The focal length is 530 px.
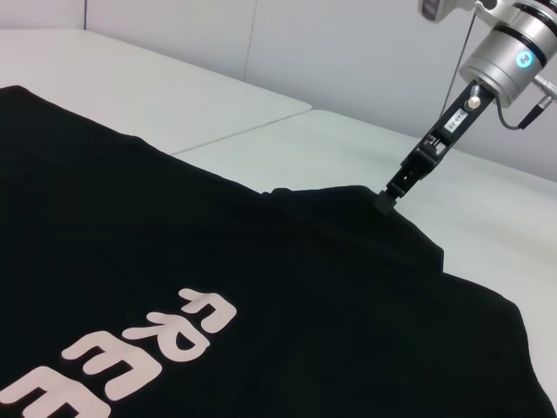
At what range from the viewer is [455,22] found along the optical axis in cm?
75.4

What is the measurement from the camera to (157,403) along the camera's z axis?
10.99 inches

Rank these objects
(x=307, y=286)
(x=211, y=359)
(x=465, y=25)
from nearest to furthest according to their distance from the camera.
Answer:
(x=211, y=359) < (x=307, y=286) < (x=465, y=25)

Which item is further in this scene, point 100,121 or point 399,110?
point 399,110

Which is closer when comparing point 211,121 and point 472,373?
point 472,373

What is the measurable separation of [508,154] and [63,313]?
2.215 feet

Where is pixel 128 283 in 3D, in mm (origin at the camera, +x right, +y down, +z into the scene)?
(-99, 49, 367)

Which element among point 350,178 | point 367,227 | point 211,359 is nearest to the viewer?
point 211,359

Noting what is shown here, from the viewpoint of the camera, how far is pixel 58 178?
1.593 ft

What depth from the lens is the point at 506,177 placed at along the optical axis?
2.409ft

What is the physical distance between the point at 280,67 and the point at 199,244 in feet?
1.836

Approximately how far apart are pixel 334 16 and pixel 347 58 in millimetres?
68

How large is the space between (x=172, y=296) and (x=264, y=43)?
65.2 centimetres

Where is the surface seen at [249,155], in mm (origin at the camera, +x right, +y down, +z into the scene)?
(-28, -68, 633)

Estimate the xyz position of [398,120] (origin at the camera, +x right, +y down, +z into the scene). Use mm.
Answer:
(198, -145, 841)

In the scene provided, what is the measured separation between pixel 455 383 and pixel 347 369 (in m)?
0.068

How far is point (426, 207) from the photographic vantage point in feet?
1.927

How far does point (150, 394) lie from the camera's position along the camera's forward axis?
284mm

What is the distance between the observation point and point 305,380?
1.027 feet

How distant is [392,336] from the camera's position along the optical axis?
14.31 inches

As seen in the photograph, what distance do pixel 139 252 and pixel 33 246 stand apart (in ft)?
0.243

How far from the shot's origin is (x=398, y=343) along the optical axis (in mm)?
358

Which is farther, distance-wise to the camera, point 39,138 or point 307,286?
point 39,138
